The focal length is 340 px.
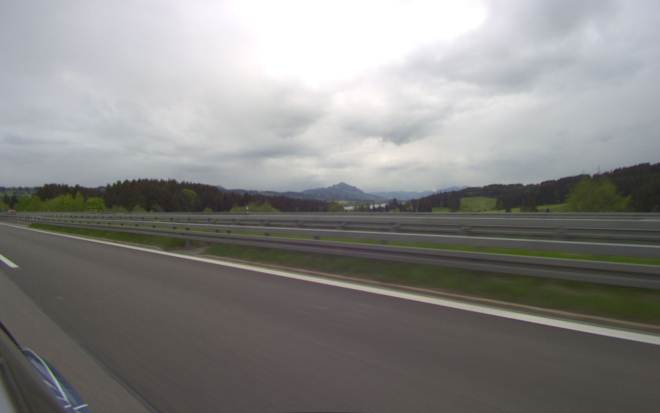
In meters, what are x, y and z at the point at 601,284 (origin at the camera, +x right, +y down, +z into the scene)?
(3.81, 1.05, 4.73)

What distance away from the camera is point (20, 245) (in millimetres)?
16228

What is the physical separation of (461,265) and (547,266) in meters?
1.28

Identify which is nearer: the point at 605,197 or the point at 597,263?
the point at 597,263

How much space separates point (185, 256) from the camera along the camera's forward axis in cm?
1173

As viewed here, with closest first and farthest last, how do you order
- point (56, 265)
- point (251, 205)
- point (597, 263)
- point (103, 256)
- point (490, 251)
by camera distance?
point (597, 263), point (490, 251), point (56, 265), point (103, 256), point (251, 205)

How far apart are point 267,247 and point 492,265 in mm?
5768

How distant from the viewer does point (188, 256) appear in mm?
11789

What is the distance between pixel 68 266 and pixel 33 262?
1.95 metres

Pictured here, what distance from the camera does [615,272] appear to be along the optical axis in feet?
15.5

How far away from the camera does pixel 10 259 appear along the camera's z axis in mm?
11258

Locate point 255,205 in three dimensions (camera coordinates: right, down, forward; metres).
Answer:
(-9.64, -0.01, 47.80)

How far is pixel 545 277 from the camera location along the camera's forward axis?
520 cm

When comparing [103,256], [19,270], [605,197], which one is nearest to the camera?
[19,270]

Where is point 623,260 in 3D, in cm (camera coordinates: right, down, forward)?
(489, 88, 563)

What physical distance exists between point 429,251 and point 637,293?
11.9 ft

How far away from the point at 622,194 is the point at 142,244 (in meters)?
28.5

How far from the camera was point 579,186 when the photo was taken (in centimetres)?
2417

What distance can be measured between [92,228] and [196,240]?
41.5ft

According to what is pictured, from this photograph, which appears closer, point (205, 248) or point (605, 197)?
point (205, 248)

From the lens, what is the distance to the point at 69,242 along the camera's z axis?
57.6ft

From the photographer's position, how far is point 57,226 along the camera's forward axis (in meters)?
26.4

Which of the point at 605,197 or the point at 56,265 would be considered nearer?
the point at 56,265
